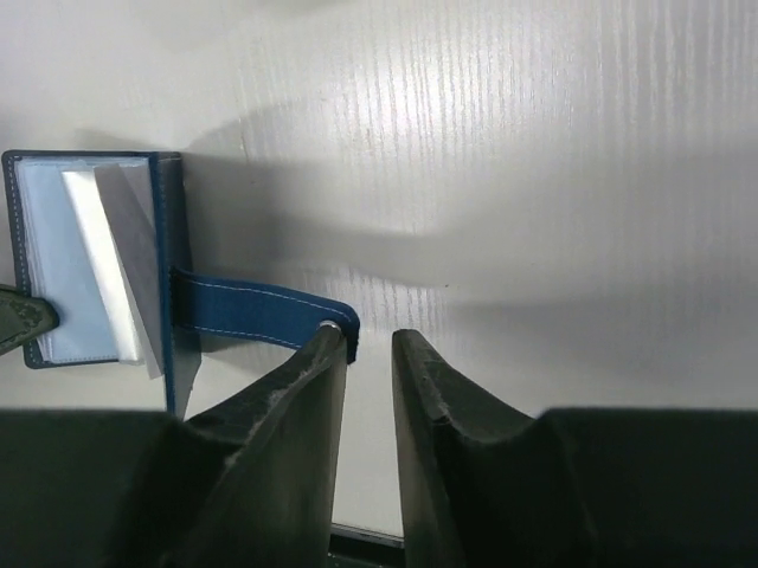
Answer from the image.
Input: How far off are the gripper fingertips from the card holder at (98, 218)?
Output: About 5.1in.
